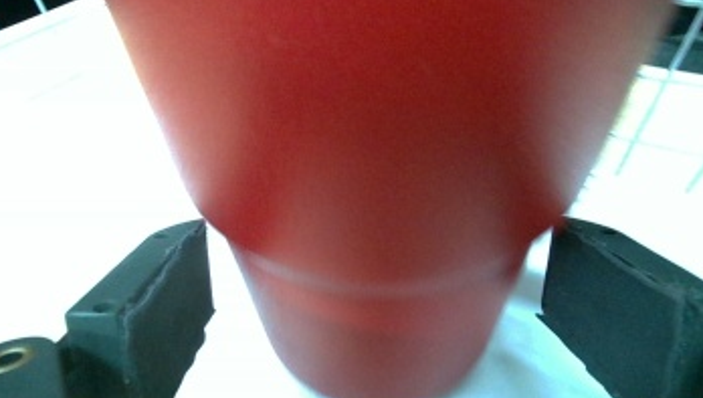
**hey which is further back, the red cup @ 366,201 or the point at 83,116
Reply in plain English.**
Farther: the point at 83,116

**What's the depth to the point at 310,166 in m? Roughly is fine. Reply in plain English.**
Close to 0.05 m.

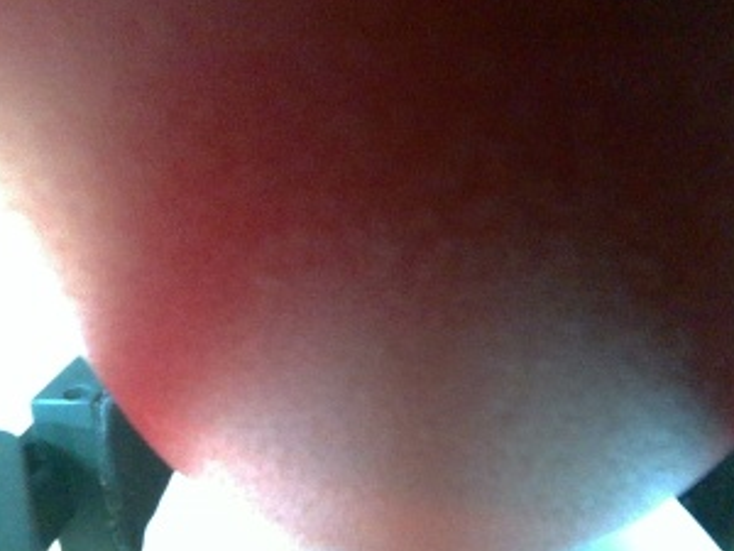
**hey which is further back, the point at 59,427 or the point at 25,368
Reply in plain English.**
Farther: the point at 25,368

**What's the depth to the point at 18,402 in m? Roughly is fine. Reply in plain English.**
Close to 0.17 m.

